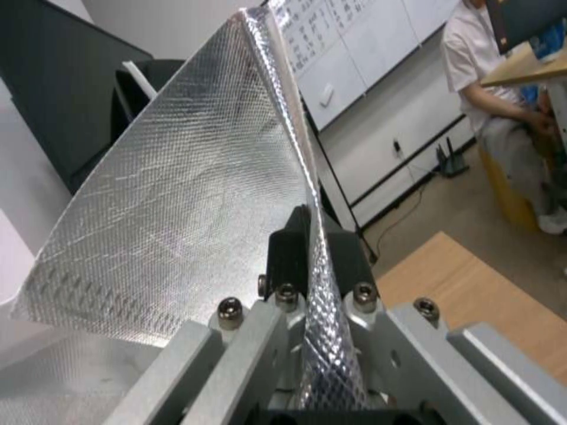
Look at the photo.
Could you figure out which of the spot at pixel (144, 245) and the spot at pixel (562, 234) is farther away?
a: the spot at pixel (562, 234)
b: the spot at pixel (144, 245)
a
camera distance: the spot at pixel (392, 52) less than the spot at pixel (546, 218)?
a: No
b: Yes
a
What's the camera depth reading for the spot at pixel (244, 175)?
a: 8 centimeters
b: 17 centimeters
b
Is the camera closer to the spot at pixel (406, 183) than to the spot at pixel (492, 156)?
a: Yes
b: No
b
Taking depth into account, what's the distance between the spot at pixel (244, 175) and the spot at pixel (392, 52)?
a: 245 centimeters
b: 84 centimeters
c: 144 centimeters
a
